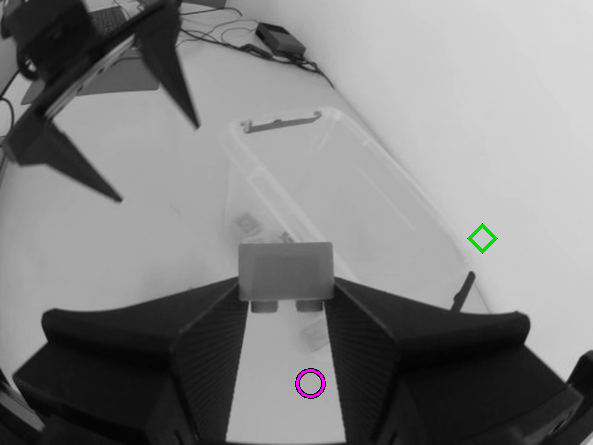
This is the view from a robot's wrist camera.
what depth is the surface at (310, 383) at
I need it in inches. From the lens, the surface at (310, 383) is about 12.2 inches away.
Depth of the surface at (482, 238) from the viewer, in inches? Looking through the camera, the surface at (482, 238) is about 21.4 inches away.
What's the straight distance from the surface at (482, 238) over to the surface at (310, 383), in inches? The surface at (482, 238) and the surface at (310, 383) are 19.5 inches apart.
